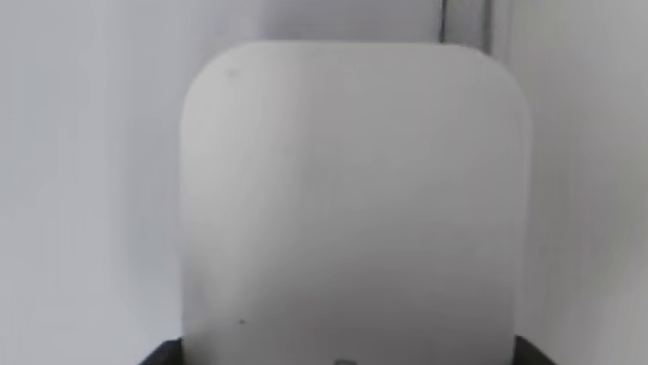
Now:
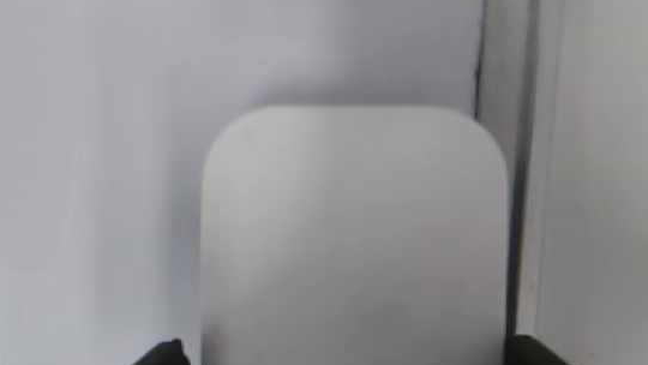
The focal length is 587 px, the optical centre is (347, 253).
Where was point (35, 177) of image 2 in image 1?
[45, 90]
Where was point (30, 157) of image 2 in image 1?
[40, 72]
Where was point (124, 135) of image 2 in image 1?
[126, 50]
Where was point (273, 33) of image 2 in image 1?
out of view
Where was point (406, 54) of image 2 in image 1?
out of view
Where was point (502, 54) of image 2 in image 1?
out of view
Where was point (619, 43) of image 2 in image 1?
out of view
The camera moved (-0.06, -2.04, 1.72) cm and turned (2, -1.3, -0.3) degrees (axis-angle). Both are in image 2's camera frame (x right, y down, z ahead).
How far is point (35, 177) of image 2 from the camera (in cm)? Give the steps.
Match in image 1: (45, 90)
Lens distortion: small
Corrected for the turn = (45, 90) rotated by (-2, 1.3, 0.3) degrees = (65, 112)
Parallax in y = 112 - 177 = -65 px
Pixels from centre = 112 - 253 = -141 px
Depth = (focal length × move down - pixels from centre × move ahead) / parallax = (587 × (-2.04) - (-141) × 1.72) / (-65) = (-1197.48 - (-242.52)) / (-65) = -954.96 / (-65) = 14.7 cm
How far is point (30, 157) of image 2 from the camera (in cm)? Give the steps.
Match in image 1: (40, 72)
Lens distortion: small
Corrected for the turn = (40, 72) rotated by (-2, 1.3, 0.3) degrees = (61, 95)
Parallax in y = 95 - 157 = -62 px
Pixels from centre = 95 - 253 = -158 px
Depth = (focal length × move down - pixels from centre × move ahead) / parallax = (587 × (-2.04) - (-158) × 1.72) / (-62) = (-1197.48 - (-271.76)) / (-62) = -925.72 / (-62) = 14.9 cm
